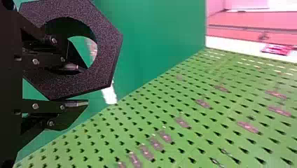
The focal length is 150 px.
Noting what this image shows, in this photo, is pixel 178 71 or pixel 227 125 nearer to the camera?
pixel 227 125

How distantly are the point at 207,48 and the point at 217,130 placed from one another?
0.803 m

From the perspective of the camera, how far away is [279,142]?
0.509 meters

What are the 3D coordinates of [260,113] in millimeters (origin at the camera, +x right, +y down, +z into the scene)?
(457, 117, 617)

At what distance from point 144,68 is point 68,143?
0.563 m

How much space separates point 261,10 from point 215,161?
2301 millimetres

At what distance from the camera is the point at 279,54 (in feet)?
3.524

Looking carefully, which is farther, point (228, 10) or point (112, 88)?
point (228, 10)

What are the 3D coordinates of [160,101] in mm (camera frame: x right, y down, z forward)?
(57, 88, 808)

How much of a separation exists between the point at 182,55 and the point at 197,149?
0.708 m

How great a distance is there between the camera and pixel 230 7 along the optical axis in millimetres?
2381

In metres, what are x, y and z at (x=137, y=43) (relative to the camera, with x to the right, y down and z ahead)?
(-0.065, -0.232, 0.844)

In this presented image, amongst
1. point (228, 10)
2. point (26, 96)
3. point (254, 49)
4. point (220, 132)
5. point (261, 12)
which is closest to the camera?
point (220, 132)

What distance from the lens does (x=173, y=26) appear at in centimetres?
94.9

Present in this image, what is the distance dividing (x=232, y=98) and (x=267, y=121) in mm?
165

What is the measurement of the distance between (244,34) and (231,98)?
1114mm

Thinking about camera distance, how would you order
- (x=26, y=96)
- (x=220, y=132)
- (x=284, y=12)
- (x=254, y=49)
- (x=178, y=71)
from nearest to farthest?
1. (x=220, y=132)
2. (x=26, y=96)
3. (x=178, y=71)
4. (x=254, y=49)
5. (x=284, y=12)

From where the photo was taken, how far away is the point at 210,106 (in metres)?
0.705

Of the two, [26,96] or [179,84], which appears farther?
[179,84]

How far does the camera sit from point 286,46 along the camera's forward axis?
3.756 ft

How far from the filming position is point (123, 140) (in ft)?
2.143

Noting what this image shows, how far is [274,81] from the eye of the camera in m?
0.754

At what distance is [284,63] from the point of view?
0.851m
